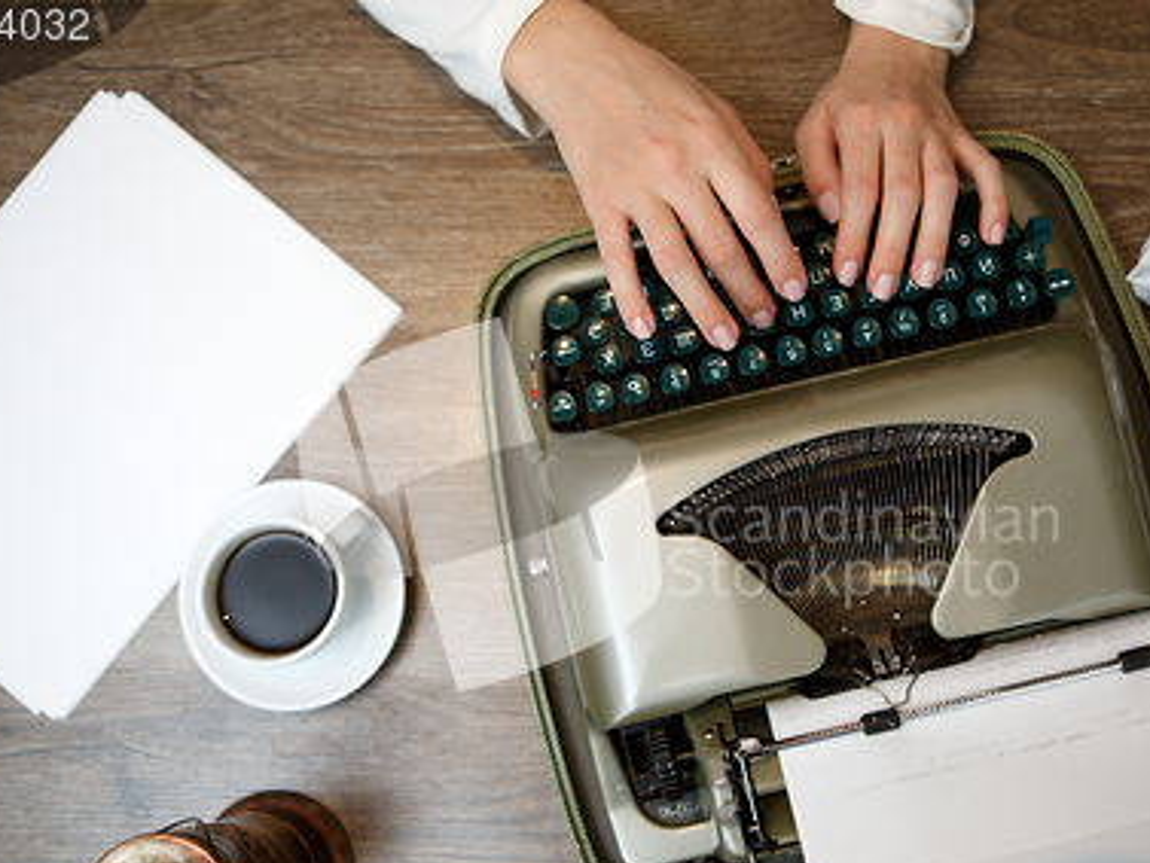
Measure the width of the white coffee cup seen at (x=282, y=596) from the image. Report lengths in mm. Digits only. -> 71
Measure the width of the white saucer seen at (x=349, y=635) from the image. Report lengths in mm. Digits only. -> 120
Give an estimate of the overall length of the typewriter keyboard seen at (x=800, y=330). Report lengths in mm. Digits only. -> 265
